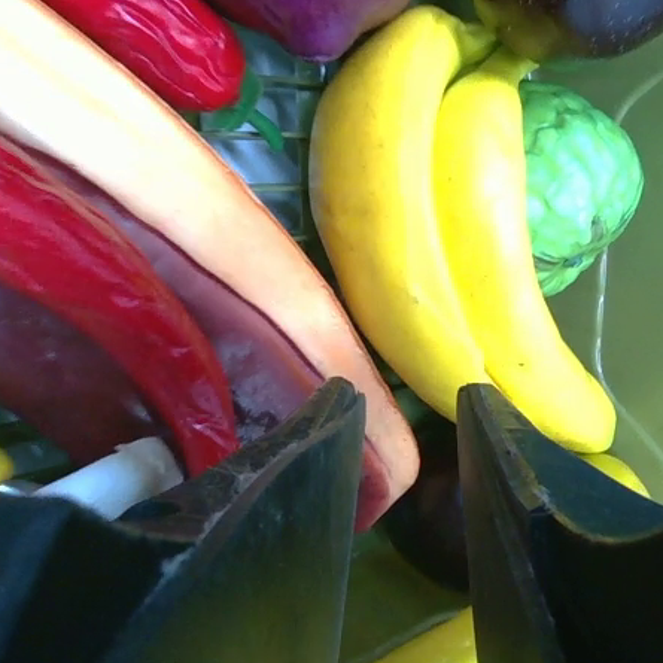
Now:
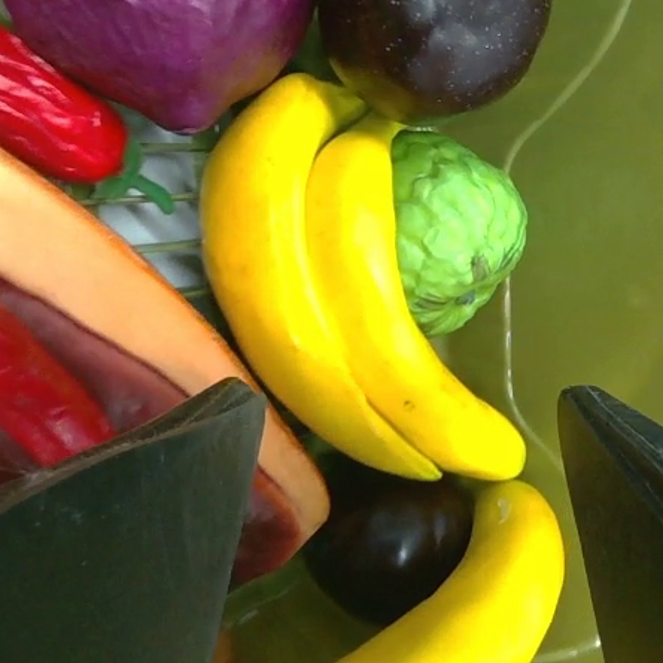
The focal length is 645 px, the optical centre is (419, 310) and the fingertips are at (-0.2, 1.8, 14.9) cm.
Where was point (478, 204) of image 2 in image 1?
[604, 159]
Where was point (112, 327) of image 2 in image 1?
[227, 266]
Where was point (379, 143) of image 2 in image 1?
[509, 86]
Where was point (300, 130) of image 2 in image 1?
[430, 66]
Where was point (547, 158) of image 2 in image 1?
[659, 117]
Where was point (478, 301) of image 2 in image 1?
[584, 264]
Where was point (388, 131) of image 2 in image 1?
[516, 74]
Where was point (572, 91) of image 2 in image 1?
out of view
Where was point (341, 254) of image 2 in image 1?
[470, 203]
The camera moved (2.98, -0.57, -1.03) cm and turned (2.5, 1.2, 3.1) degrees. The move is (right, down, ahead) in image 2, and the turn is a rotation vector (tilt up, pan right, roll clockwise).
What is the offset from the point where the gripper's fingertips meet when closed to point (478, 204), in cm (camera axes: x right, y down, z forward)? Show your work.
Match in image 1: (604, 159)
Lens distortion: small
With the camera's turn undone = (604, 159) rotated by (-2.5, -1.2, -3.1) degrees = (580, 180)
Shift in x = 580 - 478 = 102 px
Pixels from centre = 580 - 419 = 161 px
Depth = (focal length * move right - pixels from centre * move ahead) / shift = (645 * 2.98 - 161 * (-1.03)) / 102 = (1922.1 - (-165.83)) / 102 = 2087.93 / 102 = 20.5 cm
Right of the camera = (x - centre x) * depth / focal length = (478 - 419) * 20.5 / 645 = 1.9 cm
Down from the camera = (y - centre y) * depth / focal length = (204 - 310) * 20.5 / 645 = -3.4 cm
From the fingertips = (right, down, depth) - fingertips = (1.9, -3.4, 20.5) - (-0.2, 1.8, 14.9) = (2.1, -5.2, 5.6) cm
If I closed now, would that point be between the fingertips? no
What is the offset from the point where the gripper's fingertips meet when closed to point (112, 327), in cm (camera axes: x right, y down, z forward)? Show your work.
Match in image 1: (227, 266)
Lens distortion: small
With the camera's turn undone = (227, 266) rotated by (-2.5, -1.2, -3.1) degrees = (211, 305)
Shift in x = 211 - 112 = 99 px
Pixels from centre = 211 - 419 = -208 px
Depth = (focal length * move right - pixels from centre * move ahead) / shift = (645 * 2.98 - (-208) * (-1.03)) / 99 = (1922.1 - 214.24) / 99 = 1707.86 / 99 = 17.3 cm
Right of the camera = (x - centre x) * depth / focal length = (112 - 419) * 17.3 / 645 = -8.2 cm
Down from the camera = (y - centre y) * depth / focal length = (327 - 310) * 17.3 / 645 = 0.5 cm
From the fingertips = (right, down, depth) - fingertips = (-8.2, 0.5, 17.3) - (-0.2, 1.8, 14.9) = (-8.0, -1.3, 2.4) cm
If I closed now, would that point be between the fingertips? no
